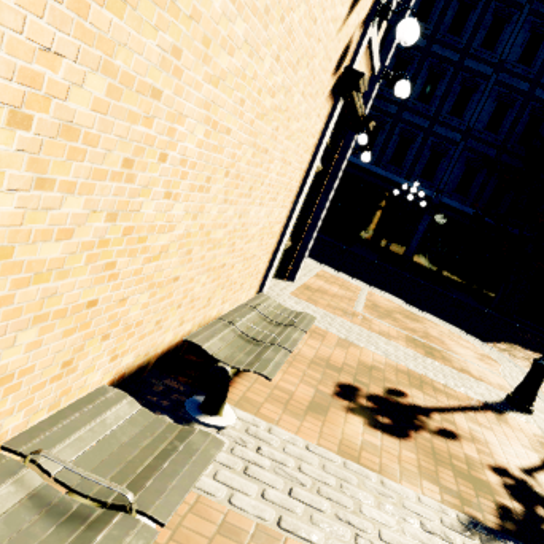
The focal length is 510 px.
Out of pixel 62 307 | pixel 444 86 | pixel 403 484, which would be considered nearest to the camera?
pixel 62 307

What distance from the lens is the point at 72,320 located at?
2.78m

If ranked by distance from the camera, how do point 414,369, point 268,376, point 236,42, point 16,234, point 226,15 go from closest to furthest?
point 16,234, point 226,15, point 236,42, point 268,376, point 414,369

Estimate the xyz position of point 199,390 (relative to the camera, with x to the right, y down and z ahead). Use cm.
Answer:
(-61, 104, 433)

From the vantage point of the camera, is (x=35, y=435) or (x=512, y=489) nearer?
(x=35, y=435)

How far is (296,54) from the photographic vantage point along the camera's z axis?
461cm

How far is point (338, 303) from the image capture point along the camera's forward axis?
10.3 m

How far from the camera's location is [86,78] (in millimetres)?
2174

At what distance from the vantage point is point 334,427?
466cm

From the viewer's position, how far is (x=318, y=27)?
492 centimetres

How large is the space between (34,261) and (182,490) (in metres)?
1.17

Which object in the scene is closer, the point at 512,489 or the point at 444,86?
the point at 512,489

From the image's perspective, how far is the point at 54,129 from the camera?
2.11 m

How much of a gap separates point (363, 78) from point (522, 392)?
5307mm

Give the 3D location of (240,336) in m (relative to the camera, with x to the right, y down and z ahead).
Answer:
(-0.26, 0.58, 4.41)

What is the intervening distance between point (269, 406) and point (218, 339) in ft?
3.13

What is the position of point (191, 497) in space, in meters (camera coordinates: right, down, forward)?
(-0.49, 1.38, 2.99)

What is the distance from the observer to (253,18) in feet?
11.4

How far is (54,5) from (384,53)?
28.5 ft

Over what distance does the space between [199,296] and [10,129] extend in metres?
3.01

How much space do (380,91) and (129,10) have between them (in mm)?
24222

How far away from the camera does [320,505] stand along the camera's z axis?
11.0 feet

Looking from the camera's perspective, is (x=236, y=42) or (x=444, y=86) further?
(x=444, y=86)
